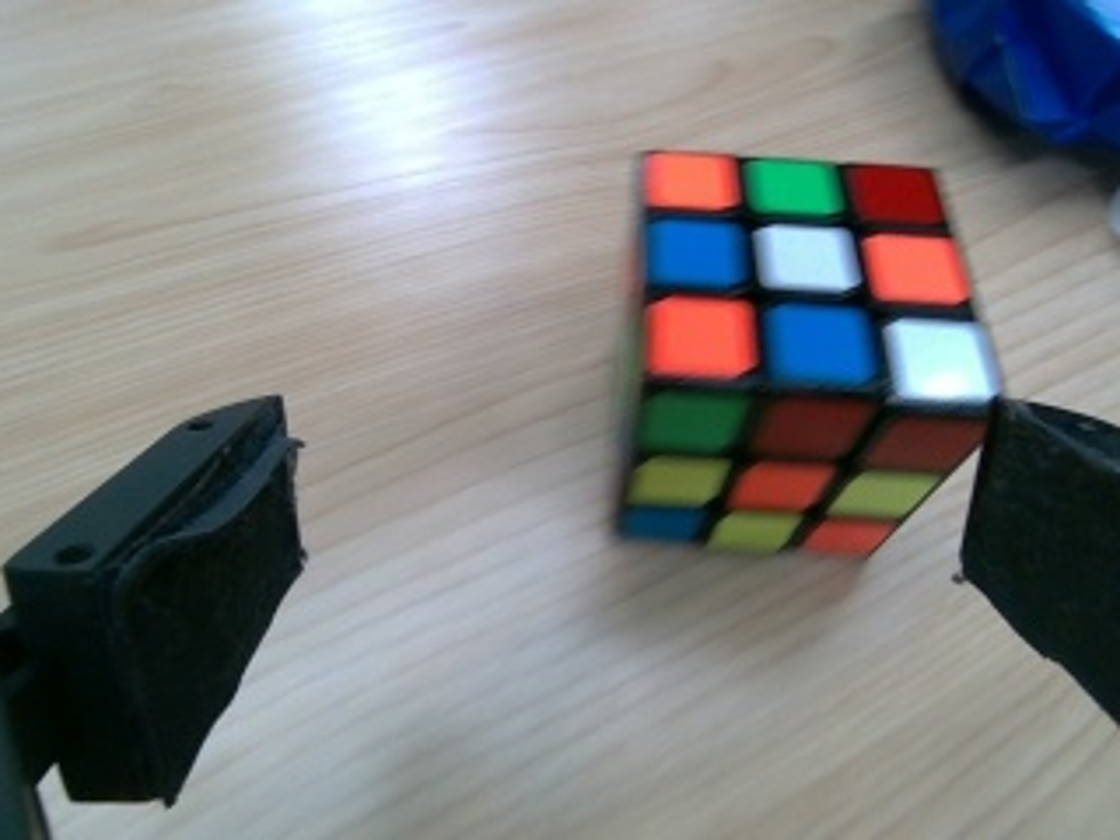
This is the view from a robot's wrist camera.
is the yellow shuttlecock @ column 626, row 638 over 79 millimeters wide I don't see any yellow shuttlecock in this image.
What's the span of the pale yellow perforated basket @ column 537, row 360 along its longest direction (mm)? The camera can't see the pale yellow perforated basket from here.
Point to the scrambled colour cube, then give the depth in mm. column 799, row 351, 107 millimeters
